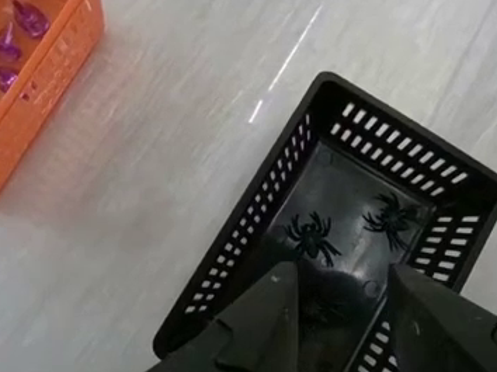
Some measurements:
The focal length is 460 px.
Prompt: How far ahead of the fingertips, along the gripper's axis, is the black basket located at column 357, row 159? (Unit: millimeters)
Response: 166

Prompt: Which way must you shift to be aligned with the black basket: left or right?
Response: right

Prompt: Tell the distance of the fingers tips to the black spider located at column 309, row 233. (Unit: millimeters)
Response: 153

